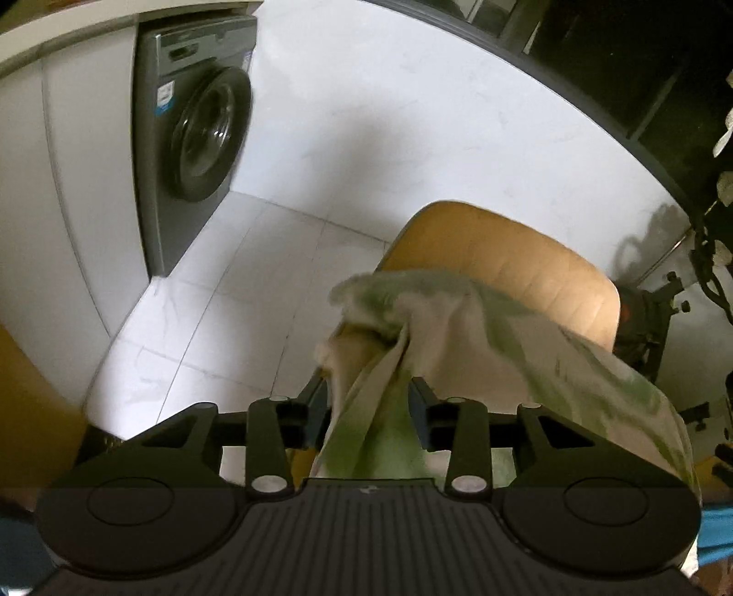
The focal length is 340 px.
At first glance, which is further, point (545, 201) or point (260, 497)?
point (545, 201)

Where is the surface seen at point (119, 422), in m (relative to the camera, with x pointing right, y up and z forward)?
(-0.693, -0.330, 0.717)

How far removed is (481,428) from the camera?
0.083m

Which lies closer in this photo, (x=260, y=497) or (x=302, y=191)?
(x=260, y=497)

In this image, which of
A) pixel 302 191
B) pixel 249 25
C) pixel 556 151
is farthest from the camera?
pixel 302 191

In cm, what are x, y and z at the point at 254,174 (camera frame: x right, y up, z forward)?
(-48.7, 55.2, 132.6)

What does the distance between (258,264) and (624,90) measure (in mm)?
1607

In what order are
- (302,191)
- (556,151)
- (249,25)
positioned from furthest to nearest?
(302,191), (556,151), (249,25)

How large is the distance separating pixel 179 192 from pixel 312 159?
22.32 inches

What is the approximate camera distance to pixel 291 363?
1.032 meters

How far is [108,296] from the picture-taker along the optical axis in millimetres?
740

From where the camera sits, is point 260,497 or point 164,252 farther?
point 164,252

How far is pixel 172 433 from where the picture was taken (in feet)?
0.252

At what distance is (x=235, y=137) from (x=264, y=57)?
1.054 ft

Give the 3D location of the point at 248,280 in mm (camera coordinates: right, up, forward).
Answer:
(-418, 82, 1140)

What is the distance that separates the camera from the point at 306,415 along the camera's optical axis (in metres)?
0.101

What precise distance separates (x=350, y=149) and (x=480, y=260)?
1.011 metres

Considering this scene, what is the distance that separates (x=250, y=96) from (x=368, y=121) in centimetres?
43.1

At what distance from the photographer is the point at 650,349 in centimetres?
107.3

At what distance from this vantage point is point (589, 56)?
803 millimetres

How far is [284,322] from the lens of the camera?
1103mm

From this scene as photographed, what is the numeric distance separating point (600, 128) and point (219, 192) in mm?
1521

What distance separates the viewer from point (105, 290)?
71.8 cm
